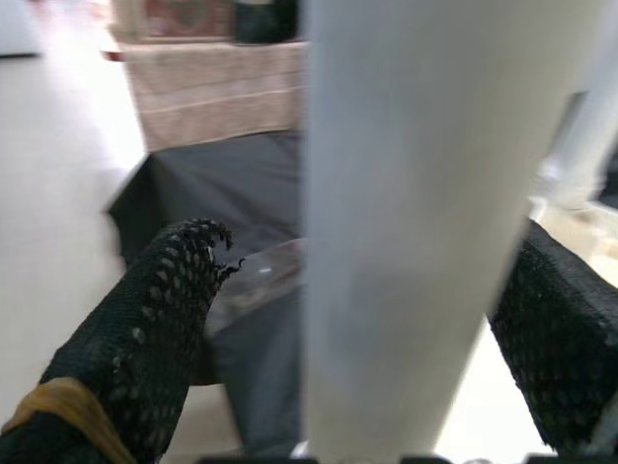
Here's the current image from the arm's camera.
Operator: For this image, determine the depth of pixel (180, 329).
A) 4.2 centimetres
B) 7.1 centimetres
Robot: B
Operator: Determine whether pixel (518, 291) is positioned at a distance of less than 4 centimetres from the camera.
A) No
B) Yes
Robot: A
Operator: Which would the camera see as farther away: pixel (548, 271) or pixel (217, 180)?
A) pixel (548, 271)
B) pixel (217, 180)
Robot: B
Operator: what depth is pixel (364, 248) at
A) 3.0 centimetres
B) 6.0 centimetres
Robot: B
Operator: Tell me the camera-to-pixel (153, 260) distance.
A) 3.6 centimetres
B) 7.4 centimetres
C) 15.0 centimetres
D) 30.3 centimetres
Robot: B
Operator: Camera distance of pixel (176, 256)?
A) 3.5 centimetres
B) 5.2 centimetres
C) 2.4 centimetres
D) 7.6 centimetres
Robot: D
